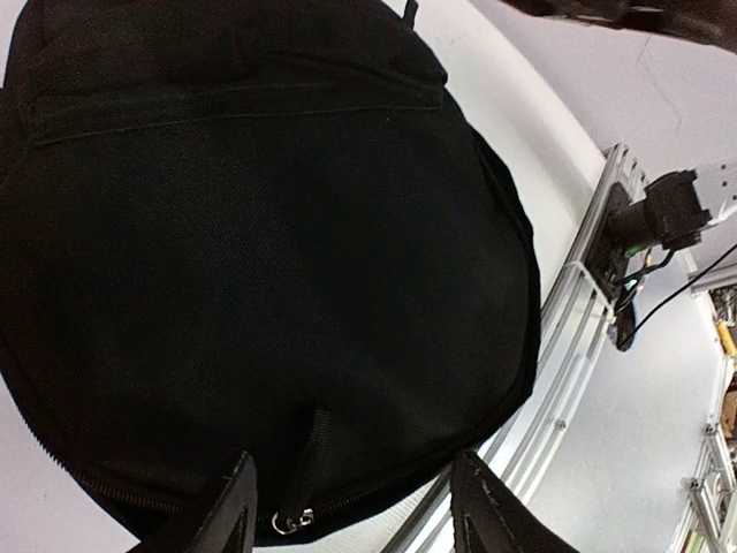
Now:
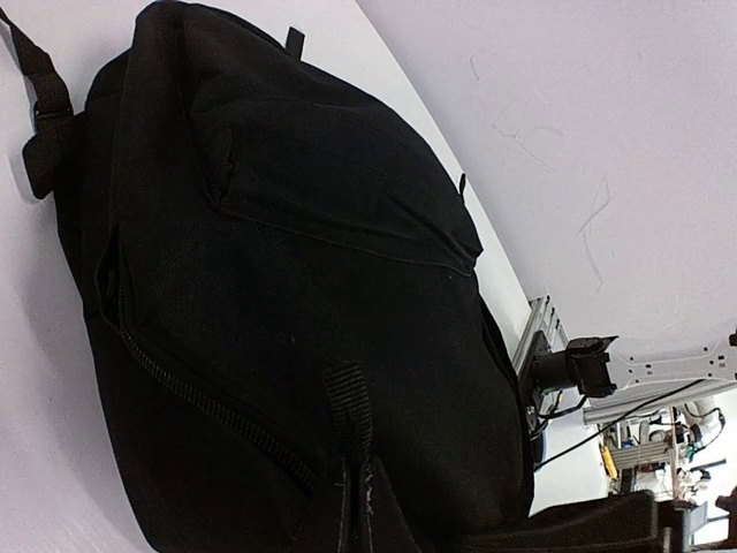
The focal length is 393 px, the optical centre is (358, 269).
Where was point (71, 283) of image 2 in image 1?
hidden
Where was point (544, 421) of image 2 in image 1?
[631, 287]
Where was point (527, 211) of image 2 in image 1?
[573, 48]
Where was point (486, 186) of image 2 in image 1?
[520, 31]
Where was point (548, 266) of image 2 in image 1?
[614, 108]
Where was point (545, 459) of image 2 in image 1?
[640, 335]
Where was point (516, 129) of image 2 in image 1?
out of view
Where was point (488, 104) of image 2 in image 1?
out of view
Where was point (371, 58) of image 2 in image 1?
out of view
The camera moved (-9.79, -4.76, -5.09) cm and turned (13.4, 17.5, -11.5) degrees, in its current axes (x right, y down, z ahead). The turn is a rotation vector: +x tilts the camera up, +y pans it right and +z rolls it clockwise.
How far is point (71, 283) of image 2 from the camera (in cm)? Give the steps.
In image 1: hidden, so can't triangulate
Depth ~ 19.9 cm
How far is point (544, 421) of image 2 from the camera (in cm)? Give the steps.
In image 1: (631, 287)
Lens distortion: too large to triangulate
Depth ~ 54.3 cm
